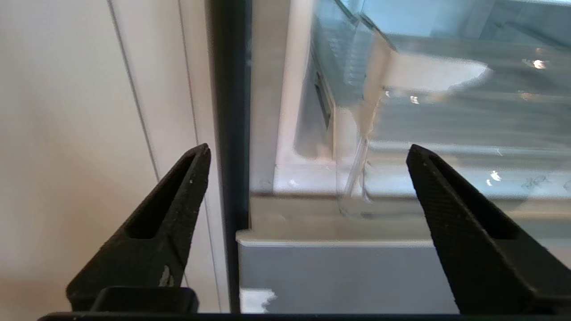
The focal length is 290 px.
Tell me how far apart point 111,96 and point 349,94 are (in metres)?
0.228

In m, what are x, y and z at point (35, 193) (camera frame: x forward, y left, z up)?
(0.357, 0.316, -0.039)

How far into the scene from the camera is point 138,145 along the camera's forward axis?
314 mm

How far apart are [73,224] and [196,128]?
0.255 meters

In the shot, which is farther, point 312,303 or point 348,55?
point 312,303

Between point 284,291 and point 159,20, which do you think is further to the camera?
point 284,291

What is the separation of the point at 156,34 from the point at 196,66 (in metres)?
0.040

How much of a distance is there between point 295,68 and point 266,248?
0.179 meters

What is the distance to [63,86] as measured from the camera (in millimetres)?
267

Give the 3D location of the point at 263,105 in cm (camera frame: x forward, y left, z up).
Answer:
(26.7, 2.1, 5.3)

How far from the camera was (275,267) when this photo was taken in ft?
1.052

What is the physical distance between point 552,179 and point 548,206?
0.033 metres

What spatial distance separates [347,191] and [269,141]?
111mm

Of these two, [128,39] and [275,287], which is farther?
[275,287]

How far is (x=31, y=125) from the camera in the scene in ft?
0.963

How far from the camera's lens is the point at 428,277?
353mm

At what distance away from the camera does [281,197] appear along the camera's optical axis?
0.325m

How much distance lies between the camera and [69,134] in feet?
0.988

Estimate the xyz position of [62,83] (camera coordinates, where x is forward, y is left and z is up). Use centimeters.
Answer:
(26.5, 20.9, 7.4)

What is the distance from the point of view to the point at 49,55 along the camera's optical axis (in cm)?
24.9

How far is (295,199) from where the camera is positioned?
0.326 metres
